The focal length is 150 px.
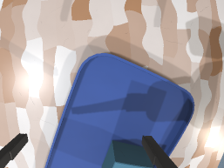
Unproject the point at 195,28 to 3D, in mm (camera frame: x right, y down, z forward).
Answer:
(109, -72, 164)

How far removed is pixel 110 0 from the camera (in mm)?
152

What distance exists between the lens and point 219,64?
0.569ft

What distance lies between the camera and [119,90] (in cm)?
16.4

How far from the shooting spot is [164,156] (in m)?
0.082

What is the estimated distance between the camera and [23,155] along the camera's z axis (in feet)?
0.559

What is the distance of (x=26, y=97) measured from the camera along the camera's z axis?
0.159 meters

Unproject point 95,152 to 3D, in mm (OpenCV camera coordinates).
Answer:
(-19, 87, 173)

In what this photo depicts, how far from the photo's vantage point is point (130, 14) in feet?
0.511

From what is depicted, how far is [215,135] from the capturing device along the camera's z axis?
0.191m

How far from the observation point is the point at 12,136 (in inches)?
6.49
